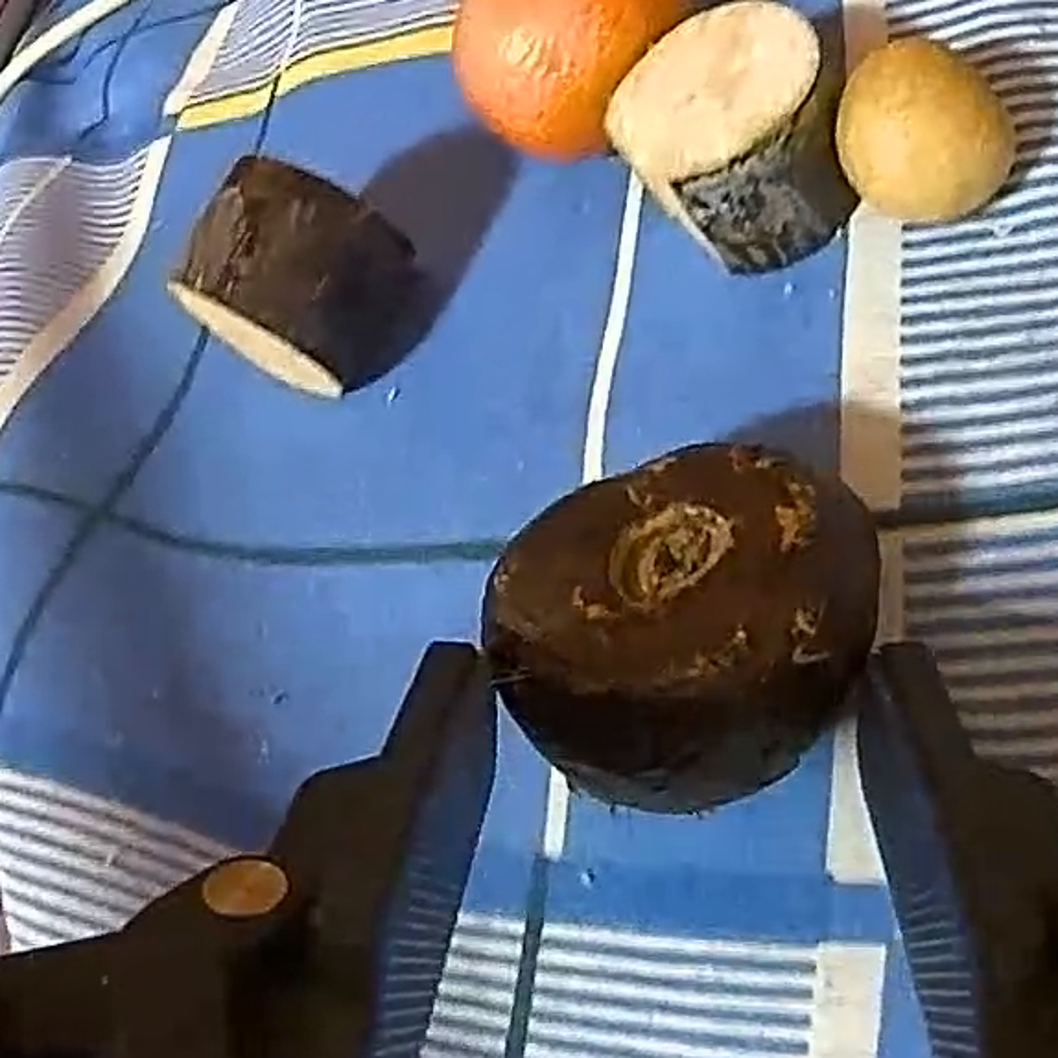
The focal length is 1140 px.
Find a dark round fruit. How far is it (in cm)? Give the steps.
Pixel: (681, 620)
Edge pixels: (510, 706), (878, 551)
Apparent size = √((878 - 510)² + (706 - 551)²) = 399 px
Real size ≈ 4.2 cm
Distance = focal length · real size / apparent size = 1140 · 4.2 / 399 = 12.0 cm
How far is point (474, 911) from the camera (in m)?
0.13
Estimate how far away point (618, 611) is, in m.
0.11
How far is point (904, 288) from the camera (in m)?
0.15
